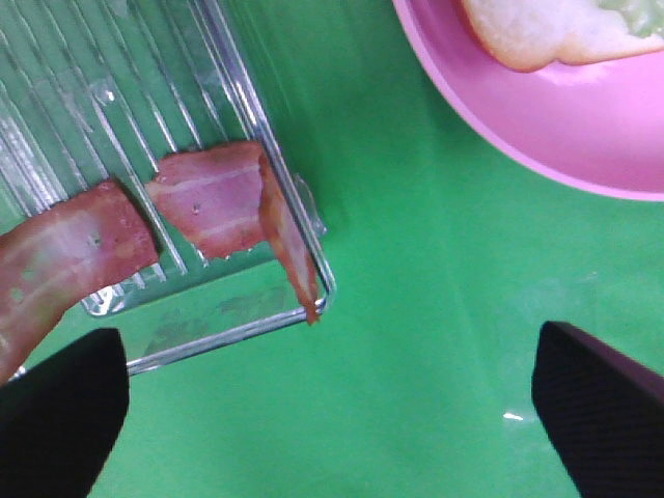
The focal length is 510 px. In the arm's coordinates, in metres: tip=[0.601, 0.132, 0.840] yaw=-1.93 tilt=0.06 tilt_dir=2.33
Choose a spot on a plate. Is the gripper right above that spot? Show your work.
Plate: pixel (584, 125)
Where the gripper would land: (332, 195)
Offset right in the image ~ 0.097 m
Offset up in the image ~ 0.035 m
Image right, in the arm's axes = (cos(yaw), sin(yaw)) = (cos(-1.93), sin(-1.93)) = (-0.352, -0.936)
Image up, in the arm's axes = (-sin(yaw), cos(yaw)) = (0.936, -0.352)
Move = offset right * image right + offset up * image up = 0.097 * (-0.352, -0.936) + 0.035 * (0.936, -0.352) = (-0.001, -0.103) m
New position = tip + move = (0.601, 0.132) + (-0.001, -0.103) = (0.600, 0.029) m
Length of the move = sqrt((-0.001)**2 + (-0.103)**2) = 0.103 m
Lined up (within 0.02 m)? 0.103 >= 0.02, so no
